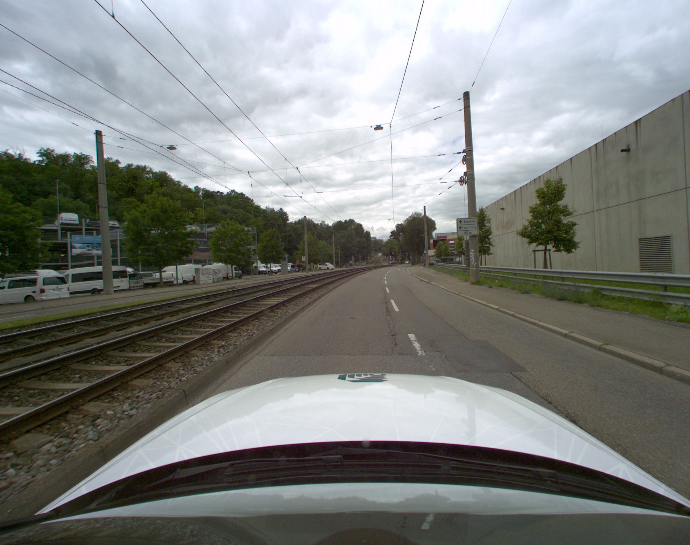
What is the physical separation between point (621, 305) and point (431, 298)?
6.02 m

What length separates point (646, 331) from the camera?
532 cm

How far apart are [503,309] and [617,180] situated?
1203 cm

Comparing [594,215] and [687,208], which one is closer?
[687,208]

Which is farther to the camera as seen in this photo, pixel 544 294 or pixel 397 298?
pixel 397 298

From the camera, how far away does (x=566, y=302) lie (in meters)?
8.97

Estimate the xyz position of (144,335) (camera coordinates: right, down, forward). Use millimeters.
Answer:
(-4261, 1310, 6566)

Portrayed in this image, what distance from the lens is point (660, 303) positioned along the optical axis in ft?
23.4

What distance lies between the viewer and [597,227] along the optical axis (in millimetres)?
15895

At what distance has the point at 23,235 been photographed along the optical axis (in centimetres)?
1626

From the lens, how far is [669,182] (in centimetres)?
1150

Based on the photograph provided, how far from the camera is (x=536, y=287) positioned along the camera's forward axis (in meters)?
11.7

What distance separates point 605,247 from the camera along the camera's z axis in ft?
50.6

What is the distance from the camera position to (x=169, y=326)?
7.29 m

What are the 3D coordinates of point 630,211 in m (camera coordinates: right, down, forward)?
(13.83, -2.90, 13.59)

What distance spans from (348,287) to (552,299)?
1074cm

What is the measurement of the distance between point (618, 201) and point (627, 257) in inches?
111

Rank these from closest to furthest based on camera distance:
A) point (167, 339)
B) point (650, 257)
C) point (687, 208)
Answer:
1. point (167, 339)
2. point (687, 208)
3. point (650, 257)

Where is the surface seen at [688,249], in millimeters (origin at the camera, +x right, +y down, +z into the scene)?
(13492, -883, 10936)

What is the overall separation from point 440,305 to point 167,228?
25594mm

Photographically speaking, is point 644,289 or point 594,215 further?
point 594,215

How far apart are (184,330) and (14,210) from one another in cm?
1888

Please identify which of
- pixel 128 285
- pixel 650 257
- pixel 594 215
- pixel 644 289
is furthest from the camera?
pixel 128 285
